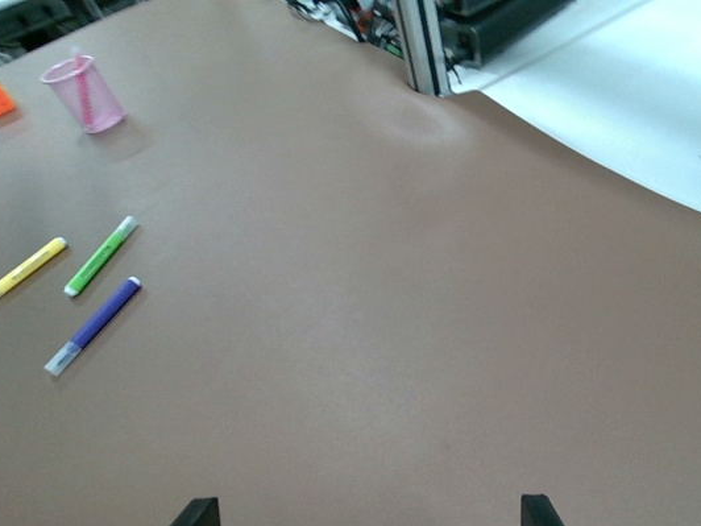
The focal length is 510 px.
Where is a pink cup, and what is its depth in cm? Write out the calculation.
Pixel: (81, 86)
Endpoints: (62, 62), (103, 130)
Apparent size = sqrt((103 - 62)**2 + (130 - 62)**2) = 79 px
Real size ~ 13.1 cm
Distance = focal length * real size / apparent size = 510 * 13.1 / 79 = 84.6 cm
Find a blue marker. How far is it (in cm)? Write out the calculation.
Pixel: (131, 286)
Endpoints: (49, 372), (137, 280)
Apparent size = sqrt((137 - 49)**2 + (372 - 280)**2) = 127 px
Real size ~ 13.0 cm
Distance = focal length * real size / apparent size = 510 * 13.0 / 127 = 52.2 cm
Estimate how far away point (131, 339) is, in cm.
53.2
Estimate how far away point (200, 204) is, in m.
0.67
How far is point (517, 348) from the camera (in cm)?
41.6
